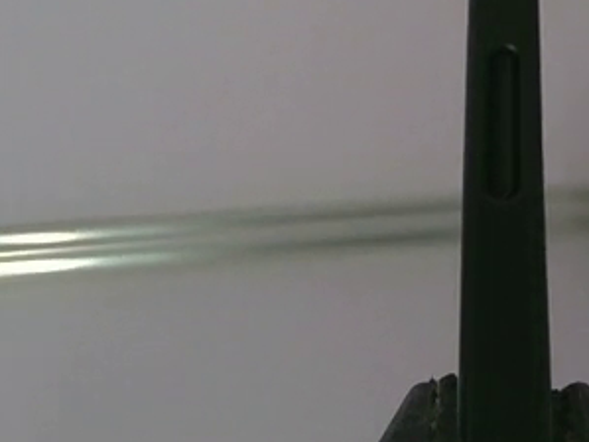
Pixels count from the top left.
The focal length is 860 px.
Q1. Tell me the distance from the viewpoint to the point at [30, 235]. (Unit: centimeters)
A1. around 68.5 centimeters

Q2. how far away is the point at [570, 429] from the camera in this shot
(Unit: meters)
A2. around 0.076 meters

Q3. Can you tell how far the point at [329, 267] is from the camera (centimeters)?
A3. around 64.1 centimeters

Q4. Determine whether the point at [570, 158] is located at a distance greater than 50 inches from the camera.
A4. no

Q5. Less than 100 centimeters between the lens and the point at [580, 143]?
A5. yes

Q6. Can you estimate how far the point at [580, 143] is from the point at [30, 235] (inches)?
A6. around 16.2 inches

